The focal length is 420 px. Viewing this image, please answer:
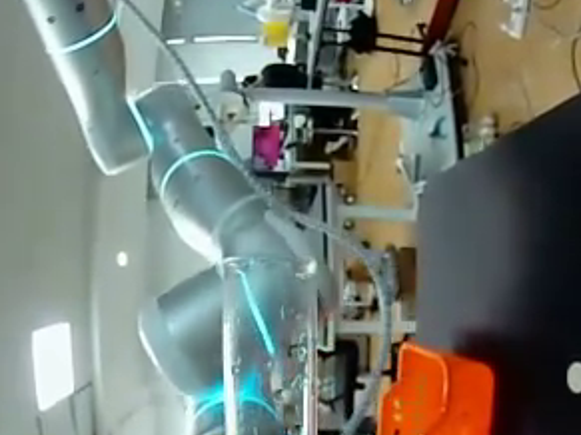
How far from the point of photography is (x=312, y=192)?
190.49 inches

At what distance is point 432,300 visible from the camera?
59.1cm

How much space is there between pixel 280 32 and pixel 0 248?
141.03 inches

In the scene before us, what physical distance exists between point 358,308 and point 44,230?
2.823m

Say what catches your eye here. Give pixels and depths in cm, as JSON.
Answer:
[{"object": "tube", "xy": [266, 394], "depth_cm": 9.5}]

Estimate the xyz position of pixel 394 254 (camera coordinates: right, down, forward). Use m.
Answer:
(0.575, 0.194, 2.300)

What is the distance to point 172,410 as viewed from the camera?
15.974 feet

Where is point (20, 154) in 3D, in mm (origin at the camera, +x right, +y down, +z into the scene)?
(-1835, -516, 2500)

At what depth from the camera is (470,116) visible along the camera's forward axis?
1.957 meters

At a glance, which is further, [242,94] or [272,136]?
[272,136]

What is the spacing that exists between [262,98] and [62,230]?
6.679 feet

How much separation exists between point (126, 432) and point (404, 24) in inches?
186.20

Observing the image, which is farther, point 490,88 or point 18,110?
point 18,110

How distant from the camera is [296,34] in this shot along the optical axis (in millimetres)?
4489

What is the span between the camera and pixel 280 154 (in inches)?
210.04

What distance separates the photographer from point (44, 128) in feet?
9.286

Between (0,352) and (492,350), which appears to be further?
(0,352)

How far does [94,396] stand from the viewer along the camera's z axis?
133.56 inches
